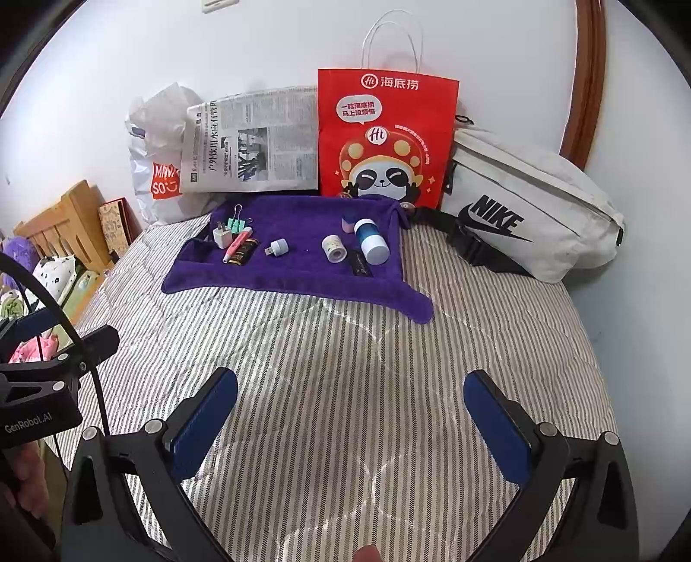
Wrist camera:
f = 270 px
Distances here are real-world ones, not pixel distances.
| Euclidean pixel (x=351, y=485)–pixel (x=142, y=345) | 322 mm |
| 3D distance between the purple towel at (x=294, y=273) and pixel (x=229, y=304) | 104 mm |
| distance from camera to pixel (x=235, y=486) | 181 mm |
